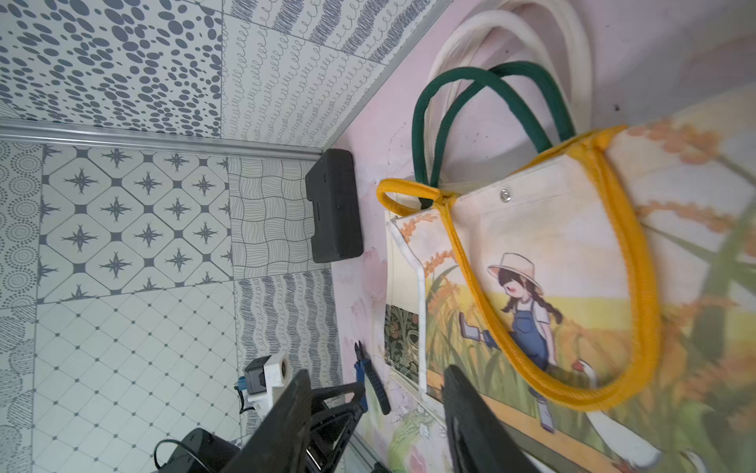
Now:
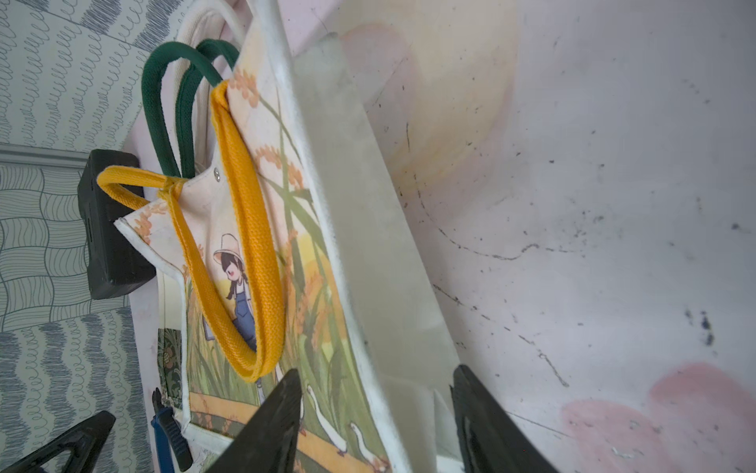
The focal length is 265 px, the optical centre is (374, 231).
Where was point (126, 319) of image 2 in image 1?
[327, 278]
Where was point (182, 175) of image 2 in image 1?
[429, 182]
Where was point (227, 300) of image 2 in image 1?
[502, 313]
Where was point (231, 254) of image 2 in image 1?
[515, 273]
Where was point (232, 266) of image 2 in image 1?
[513, 284]
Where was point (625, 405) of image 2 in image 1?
out of view
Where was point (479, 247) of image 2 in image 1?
out of view
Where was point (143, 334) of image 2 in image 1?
[343, 294]
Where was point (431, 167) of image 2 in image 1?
out of view
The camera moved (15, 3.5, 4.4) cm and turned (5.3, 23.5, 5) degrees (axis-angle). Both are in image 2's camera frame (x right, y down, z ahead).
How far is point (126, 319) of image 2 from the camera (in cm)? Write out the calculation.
Same point in image 1: (327, 278)
Lens distortion: small
With the camera's turn undone = (327, 278) rotated by (-5.3, -23.5, -5) degrees = (202, 325)
Parallax in x = 202 - 126 = 76 px
Pixels from centre = 202 - 374 = -172 px
Depth = (focal length * move right - pixels from centre * move ahead) / parallax = (265 * 15 - (-172) * 4.4) / 76 = (3975 - (-756.8)) / 76 = 4731.8 / 76 = 62.3 cm
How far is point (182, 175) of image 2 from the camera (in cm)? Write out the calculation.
Same point in image 1: (429, 182)
Lens distortion: small
With the camera's turn undone = (429, 182) rotated by (-5.3, -23.5, -5) degrees = (315, 207)
Parallax in x = 315 - 182 = 133 px
Pixels from centre = 315 - 374 = -59 px
Depth = (focal length * move right - pixels from centre * move ahead) / parallax = (265 * 15 - (-59) * 4.4) / 133 = (3975 - (-259.6)) / 133 = 4234.6 / 133 = 31.8 cm
